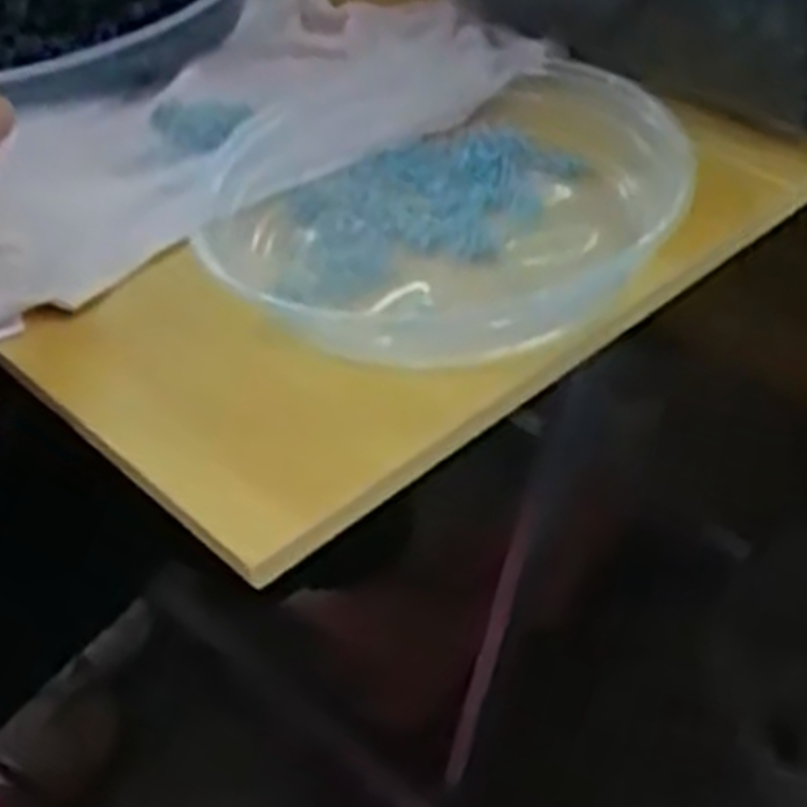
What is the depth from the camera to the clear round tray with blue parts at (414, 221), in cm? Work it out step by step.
Edges: (281, 322), (682, 129)
Actual size across the line of sight: about 21.5 cm
Size in the image = sqrt((682 - 281)^2 + (322 - 129)^2) = 445 px
Focal length: about 1360 px
Distance from the camera = focal length * actual size / size in the image = 1360 * 21.5 / 445 = 65.7 cm
